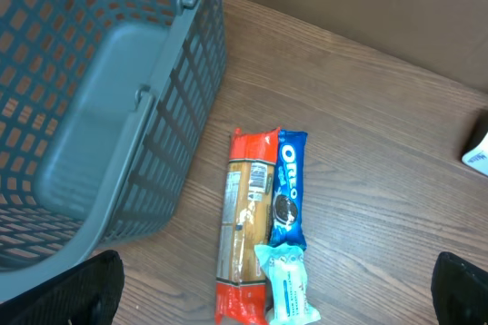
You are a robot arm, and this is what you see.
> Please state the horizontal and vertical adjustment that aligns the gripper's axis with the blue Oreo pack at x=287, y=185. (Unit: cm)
right 2.2 cm, then down 16.1 cm
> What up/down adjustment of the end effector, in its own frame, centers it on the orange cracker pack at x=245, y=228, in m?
down 0.202 m
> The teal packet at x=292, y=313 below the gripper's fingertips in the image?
yes
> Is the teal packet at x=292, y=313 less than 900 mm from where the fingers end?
yes
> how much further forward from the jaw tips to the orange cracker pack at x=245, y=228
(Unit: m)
0.275 m
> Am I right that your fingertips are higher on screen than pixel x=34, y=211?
no
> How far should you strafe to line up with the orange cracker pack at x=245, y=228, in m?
left 0.040 m
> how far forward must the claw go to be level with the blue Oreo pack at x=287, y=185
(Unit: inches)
13.0 in
